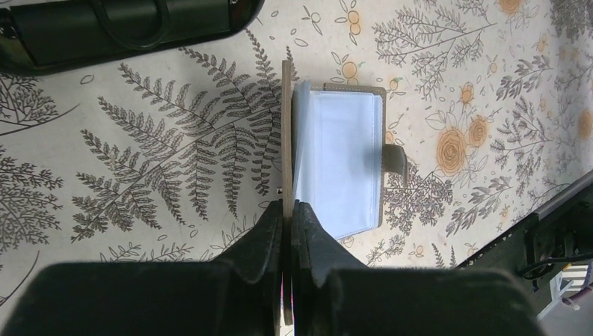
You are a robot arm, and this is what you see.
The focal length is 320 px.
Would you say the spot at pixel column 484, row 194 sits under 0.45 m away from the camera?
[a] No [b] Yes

[b]

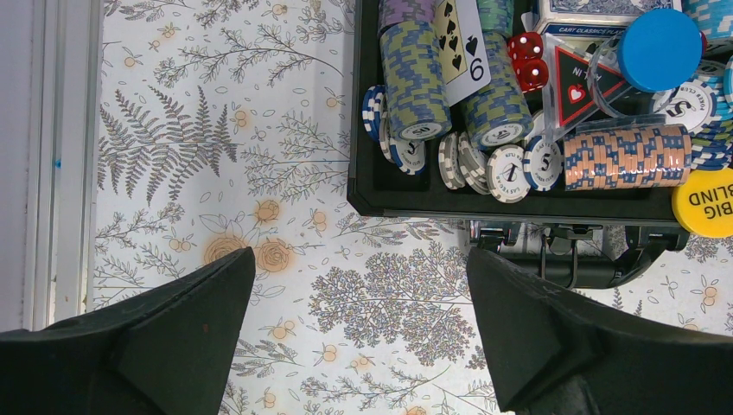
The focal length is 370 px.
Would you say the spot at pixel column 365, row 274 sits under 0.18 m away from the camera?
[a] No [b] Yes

[a]

